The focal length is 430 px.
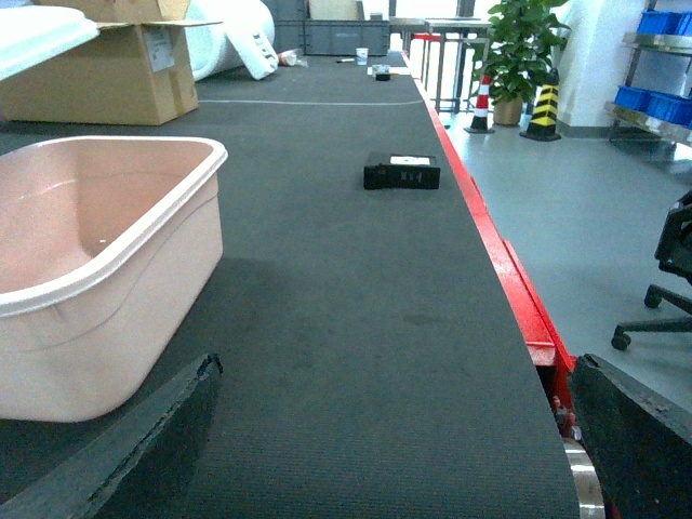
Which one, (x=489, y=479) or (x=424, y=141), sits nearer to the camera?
(x=489, y=479)

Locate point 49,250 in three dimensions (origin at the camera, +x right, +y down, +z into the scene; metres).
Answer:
(-0.355, -0.023, 0.501)

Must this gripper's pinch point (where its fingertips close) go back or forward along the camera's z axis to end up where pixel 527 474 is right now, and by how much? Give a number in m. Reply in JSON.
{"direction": "forward", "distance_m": 0.208}

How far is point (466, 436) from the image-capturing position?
336mm

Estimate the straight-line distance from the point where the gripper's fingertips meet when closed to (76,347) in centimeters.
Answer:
26.9

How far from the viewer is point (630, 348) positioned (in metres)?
1.62

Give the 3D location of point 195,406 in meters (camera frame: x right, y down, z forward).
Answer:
(-0.033, 0.028, 0.090)

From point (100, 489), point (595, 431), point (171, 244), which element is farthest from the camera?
point (171, 244)

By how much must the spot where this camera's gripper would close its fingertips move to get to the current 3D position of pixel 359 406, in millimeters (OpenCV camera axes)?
(-4, 91, 259)

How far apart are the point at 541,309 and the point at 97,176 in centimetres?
54.3

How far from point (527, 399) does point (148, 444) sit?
13.88 inches

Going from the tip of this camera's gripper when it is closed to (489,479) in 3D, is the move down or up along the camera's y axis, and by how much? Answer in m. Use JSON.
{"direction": "down", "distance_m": 0.127}

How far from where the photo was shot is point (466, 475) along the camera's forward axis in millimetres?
309

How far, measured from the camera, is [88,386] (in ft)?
1.02

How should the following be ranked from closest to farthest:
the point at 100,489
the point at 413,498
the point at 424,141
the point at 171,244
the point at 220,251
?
the point at 100,489
the point at 413,498
the point at 171,244
the point at 220,251
the point at 424,141

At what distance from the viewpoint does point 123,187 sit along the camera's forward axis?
20.78 inches

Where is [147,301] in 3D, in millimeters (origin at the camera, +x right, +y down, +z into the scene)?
(-168, 26, 351)

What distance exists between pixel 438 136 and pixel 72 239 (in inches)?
33.40

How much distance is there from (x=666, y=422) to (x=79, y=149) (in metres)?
0.60

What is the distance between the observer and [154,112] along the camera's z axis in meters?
1.16

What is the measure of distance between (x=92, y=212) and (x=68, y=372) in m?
0.31

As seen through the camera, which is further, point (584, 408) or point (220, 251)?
point (220, 251)

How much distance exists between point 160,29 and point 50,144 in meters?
0.85

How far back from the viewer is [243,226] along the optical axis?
0.65 m

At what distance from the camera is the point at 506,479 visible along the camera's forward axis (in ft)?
1.01

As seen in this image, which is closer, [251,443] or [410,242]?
[251,443]

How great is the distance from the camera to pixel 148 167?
1.691 ft
